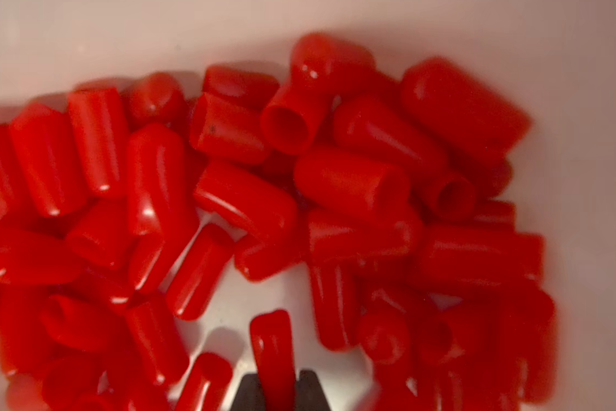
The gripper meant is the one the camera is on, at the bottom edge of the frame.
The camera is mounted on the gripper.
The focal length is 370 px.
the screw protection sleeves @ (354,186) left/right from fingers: Right by 0.015 meters.
